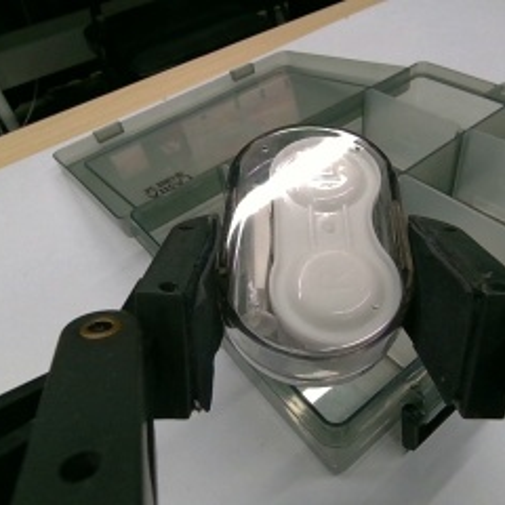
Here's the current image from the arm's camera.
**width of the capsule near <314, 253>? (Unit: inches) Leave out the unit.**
1.5

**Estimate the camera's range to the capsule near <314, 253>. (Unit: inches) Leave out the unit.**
3.4

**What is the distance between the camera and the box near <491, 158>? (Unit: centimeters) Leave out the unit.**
20.9

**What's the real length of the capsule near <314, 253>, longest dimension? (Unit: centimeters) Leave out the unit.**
5.6

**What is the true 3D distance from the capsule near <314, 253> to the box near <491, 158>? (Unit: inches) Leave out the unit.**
6.2

